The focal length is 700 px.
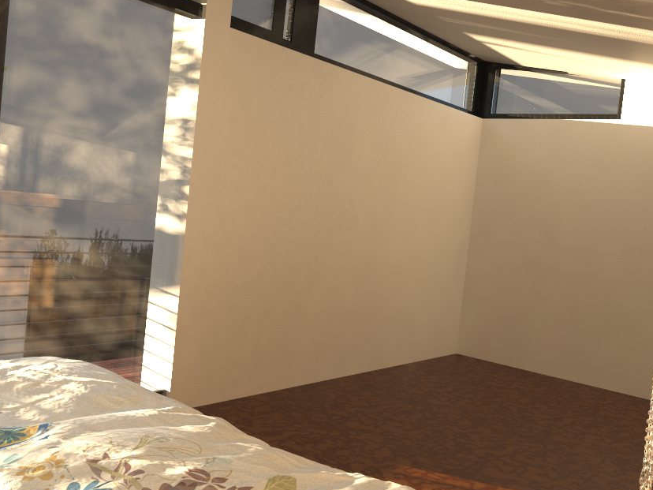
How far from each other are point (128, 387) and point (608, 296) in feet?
13.6

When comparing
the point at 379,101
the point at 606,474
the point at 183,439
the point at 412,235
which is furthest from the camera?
the point at 412,235

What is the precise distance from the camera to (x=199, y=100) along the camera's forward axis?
3.48 m

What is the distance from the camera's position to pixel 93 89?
3073 millimetres

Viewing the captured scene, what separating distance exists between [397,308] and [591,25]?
7.62ft

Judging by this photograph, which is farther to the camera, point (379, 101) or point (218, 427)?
point (379, 101)

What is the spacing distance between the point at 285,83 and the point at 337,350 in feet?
5.78

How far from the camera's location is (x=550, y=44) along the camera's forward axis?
4.51 meters

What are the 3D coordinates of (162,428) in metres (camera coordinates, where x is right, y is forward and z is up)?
(-0.35, 1.49, -0.39)

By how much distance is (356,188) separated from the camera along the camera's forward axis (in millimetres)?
4532

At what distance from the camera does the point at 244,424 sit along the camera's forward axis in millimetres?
3494

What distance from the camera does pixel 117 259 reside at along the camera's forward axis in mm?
3268

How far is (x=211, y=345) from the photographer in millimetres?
3733

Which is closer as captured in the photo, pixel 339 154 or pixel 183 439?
pixel 183 439

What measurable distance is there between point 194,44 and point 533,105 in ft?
10.2

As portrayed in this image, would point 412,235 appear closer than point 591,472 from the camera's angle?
No

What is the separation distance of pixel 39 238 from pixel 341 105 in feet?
6.76

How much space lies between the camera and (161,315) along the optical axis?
138 inches

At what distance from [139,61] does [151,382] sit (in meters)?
1.55

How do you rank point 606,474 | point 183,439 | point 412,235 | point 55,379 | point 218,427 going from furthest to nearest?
point 412,235
point 606,474
point 55,379
point 218,427
point 183,439

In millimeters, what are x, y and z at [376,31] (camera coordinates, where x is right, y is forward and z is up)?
(338, 4661, 1430)

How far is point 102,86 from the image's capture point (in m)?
3.11

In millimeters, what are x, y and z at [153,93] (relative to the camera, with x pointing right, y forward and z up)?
(-814, 3309, 714)
